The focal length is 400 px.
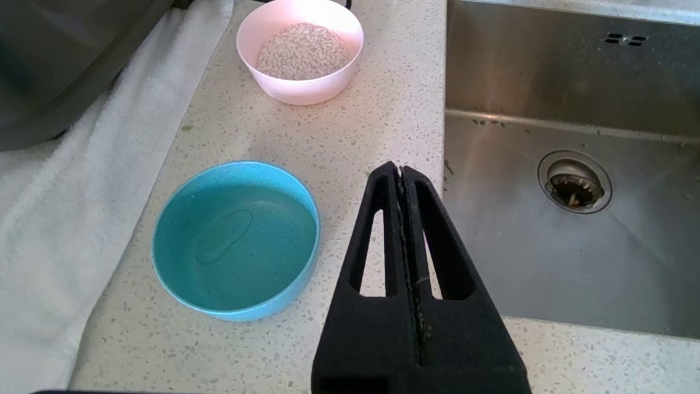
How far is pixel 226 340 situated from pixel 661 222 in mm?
501

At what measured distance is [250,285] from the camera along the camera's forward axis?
0.314m

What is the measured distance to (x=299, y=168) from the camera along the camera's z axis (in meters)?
0.374

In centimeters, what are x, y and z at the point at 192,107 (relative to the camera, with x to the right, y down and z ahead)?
(-16.0, -9.1, 40.7)

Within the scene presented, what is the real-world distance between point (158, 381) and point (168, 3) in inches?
14.23

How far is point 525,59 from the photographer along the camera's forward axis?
1.603 feet

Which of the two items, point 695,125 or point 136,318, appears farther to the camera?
point 695,125

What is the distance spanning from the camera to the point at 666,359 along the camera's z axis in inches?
11.31

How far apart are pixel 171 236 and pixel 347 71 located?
0.219 m

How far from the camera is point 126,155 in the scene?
37.1 centimetres

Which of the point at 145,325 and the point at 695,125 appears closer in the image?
the point at 145,325

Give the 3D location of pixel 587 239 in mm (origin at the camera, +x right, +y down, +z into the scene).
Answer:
(276, 49, 452)

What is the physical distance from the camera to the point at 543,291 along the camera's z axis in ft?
1.367

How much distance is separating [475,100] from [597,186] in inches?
7.58

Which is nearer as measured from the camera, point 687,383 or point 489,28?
point 687,383

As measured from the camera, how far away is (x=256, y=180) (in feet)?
1.075

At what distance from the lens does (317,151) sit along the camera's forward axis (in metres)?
0.383

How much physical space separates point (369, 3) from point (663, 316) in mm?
485

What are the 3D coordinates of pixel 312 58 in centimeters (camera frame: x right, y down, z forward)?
(-4.2, -15.0, 43.2)

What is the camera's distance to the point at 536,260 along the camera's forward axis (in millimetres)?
438

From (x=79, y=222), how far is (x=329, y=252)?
21.1cm
